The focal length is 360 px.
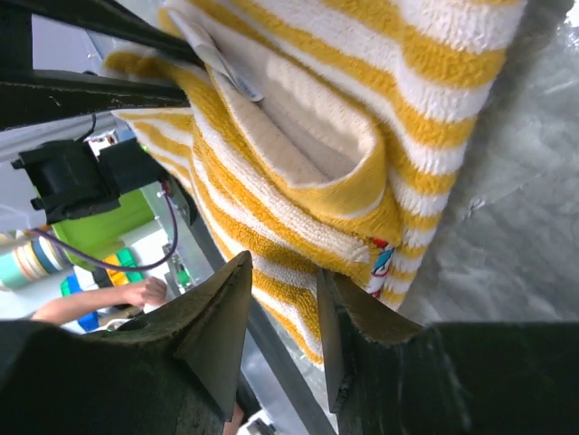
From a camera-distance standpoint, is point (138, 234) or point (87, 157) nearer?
point (87, 157)

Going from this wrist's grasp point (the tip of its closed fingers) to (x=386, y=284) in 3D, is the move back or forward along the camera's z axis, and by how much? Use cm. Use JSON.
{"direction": "back", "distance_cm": 2.1}

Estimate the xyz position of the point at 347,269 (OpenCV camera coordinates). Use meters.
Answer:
(0.017, 0.018, 0.117)

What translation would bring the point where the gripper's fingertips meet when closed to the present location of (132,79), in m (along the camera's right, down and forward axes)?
(-0.074, -0.084, 0.021)

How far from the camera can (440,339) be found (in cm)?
3.3

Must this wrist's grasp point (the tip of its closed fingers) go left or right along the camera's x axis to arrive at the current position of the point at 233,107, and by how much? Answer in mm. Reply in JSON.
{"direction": "left", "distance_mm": 18}

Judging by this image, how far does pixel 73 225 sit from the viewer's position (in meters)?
1.052

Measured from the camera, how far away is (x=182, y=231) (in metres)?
0.618

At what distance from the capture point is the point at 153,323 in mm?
75

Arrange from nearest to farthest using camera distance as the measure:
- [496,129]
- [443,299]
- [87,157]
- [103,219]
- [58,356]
[58,356], [496,129], [443,299], [87,157], [103,219]

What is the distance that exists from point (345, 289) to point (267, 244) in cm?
4.8

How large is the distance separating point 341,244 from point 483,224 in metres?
0.042

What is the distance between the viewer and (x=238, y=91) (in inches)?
5.26

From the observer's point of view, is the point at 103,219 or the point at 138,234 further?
the point at 138,234

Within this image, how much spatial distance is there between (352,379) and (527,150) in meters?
0.064

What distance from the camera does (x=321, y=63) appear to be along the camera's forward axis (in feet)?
0.368

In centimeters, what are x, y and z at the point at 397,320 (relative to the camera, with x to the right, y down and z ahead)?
(2.2, 2.3, 7.9)

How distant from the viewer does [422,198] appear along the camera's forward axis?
0.101 metres

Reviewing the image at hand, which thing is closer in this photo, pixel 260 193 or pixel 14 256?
pixel 260 193

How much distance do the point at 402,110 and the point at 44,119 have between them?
4.97 inches

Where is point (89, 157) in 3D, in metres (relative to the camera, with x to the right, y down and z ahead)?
(-0.243, -0.068, 0.412)

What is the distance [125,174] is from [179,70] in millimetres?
313

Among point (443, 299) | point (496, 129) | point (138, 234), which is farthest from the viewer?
point (138, 234)

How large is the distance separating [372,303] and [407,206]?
0.107 feet

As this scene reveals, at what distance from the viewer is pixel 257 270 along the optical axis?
0.150 m

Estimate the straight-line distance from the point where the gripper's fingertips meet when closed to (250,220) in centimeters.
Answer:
2.3

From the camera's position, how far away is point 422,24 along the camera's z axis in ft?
0.254
